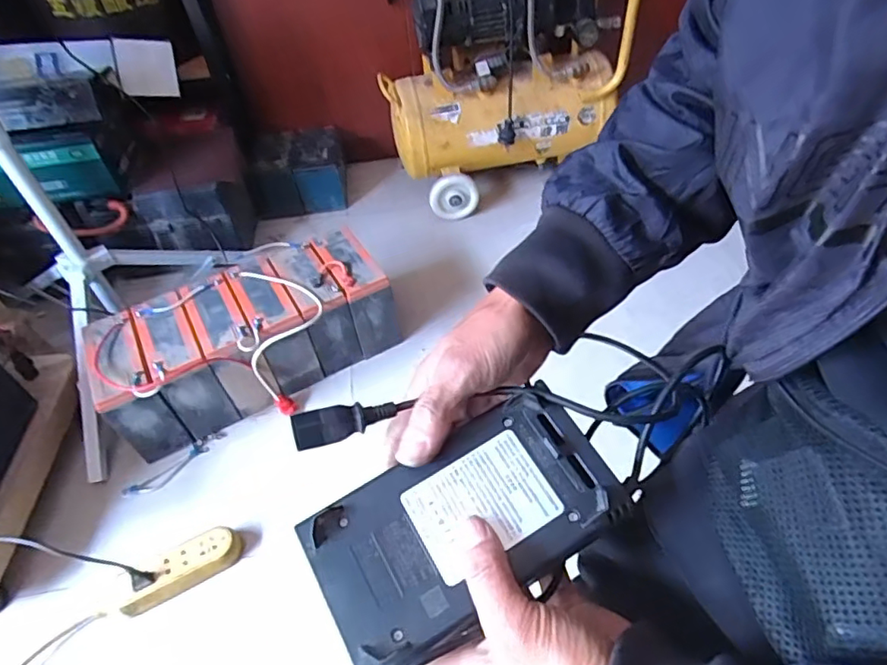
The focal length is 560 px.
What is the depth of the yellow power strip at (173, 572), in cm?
77.0
